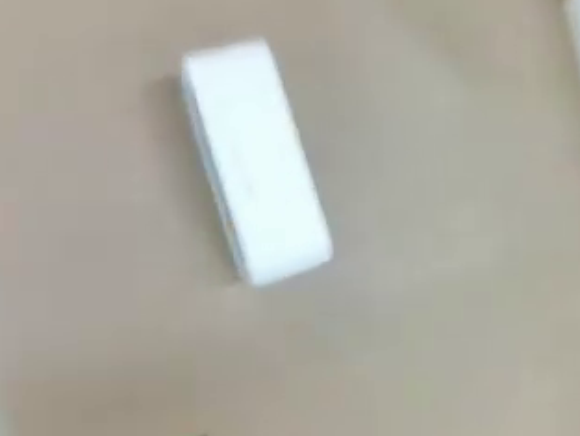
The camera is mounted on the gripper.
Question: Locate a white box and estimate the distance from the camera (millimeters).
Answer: <254, 158>, 371 mm

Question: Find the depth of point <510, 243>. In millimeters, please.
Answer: 472

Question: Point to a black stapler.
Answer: Black stapler not visible

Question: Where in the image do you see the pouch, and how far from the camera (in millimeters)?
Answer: Not in the image

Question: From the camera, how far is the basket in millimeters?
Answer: Not in the image

